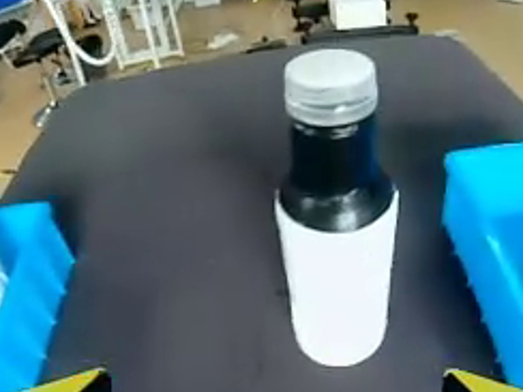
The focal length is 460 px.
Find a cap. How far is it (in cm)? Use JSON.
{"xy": [329, 84], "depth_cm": 17.9}
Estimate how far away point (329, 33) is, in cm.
240.4
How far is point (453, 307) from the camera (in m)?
0.319
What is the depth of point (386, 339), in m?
0.307
